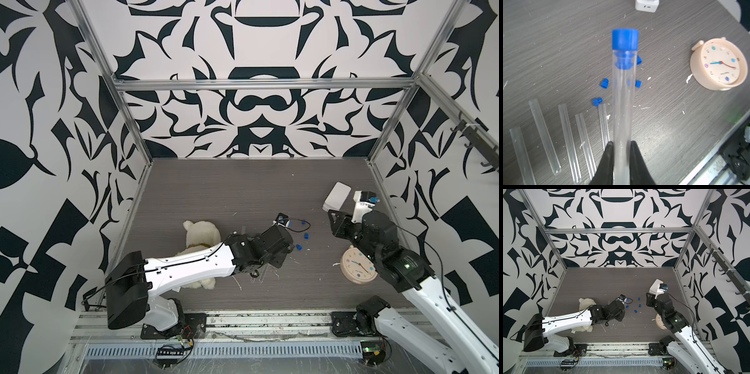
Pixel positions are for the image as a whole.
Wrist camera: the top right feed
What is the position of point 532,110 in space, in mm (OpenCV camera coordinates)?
(-206, 38, 211)

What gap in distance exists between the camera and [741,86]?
12.40 inches

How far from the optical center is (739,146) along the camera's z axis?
261 millimetres

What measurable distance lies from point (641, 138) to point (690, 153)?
118 mm

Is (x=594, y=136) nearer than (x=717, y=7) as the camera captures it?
Yes

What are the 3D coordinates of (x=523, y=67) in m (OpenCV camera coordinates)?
(-0.245, -0.056, 0.226)

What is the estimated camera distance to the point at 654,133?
0.809ft

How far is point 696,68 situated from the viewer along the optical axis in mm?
283

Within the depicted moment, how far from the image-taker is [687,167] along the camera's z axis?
0.244m

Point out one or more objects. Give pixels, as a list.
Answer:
- clear test tube [623, 104]

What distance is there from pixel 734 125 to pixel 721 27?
0.288m

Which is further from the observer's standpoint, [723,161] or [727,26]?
[727,26]

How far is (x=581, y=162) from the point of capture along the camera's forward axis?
0.685ft

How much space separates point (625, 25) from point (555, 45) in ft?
0.644

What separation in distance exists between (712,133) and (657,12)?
35.3 cm

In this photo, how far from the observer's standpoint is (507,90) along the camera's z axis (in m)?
0.210

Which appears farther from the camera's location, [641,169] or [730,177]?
[730,177]

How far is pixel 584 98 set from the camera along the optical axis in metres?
0.236
